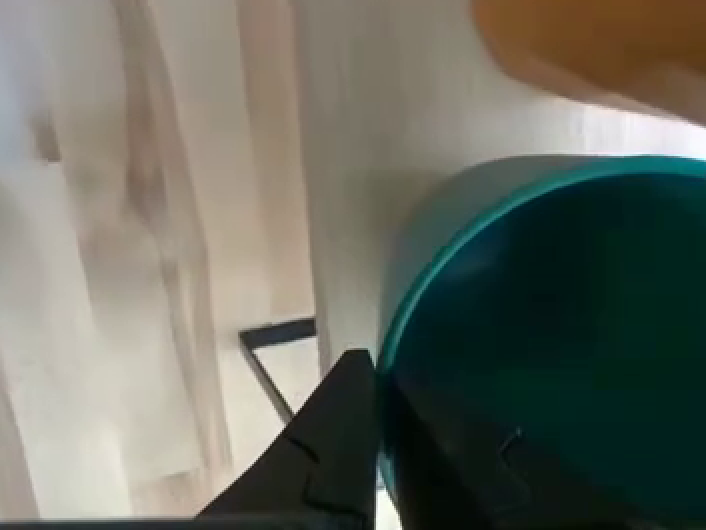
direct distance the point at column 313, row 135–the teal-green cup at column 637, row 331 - 9.7 cm.
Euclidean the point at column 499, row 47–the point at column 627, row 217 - 7.5 cm.
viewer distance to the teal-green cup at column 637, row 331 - 14.5 cm.
